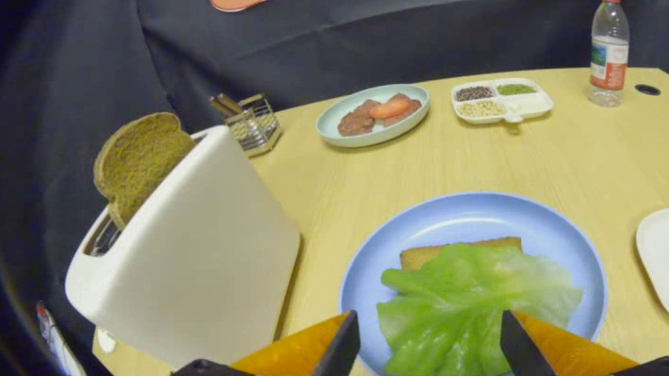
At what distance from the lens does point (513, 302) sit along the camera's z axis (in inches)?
6.35

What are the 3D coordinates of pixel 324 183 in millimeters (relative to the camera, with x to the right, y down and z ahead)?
(-14, -7, 427)

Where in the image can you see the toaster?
(190, 258)

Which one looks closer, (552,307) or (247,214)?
(552,307)

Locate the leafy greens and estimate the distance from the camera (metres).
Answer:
(468, 316), 0.167 metres

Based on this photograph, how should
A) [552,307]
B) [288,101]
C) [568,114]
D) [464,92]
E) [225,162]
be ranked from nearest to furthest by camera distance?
[552,307] → [225,162] → [568,114] → [464,92] → [288,101]

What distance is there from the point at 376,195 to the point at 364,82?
1.716 ft

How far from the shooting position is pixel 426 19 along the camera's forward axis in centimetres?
62.2

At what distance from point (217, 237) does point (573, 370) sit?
233 millimetres

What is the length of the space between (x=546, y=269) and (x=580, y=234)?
5.2cm

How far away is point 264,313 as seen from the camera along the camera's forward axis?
0.801 feet

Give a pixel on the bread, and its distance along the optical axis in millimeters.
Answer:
[422,256], 242 millimeters

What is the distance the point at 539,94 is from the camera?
15.78 inches

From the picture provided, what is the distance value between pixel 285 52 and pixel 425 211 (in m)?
0.693

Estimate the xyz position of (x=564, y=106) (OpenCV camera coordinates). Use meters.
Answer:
(0.368, -0.161, 0.379)

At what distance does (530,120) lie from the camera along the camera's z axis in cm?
38.6

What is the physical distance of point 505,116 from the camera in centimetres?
37.7

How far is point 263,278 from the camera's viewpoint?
0.843ft

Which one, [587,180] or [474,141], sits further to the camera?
[474,141]

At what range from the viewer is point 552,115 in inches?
14.76

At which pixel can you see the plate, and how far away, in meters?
(431,217), 0.282 meters
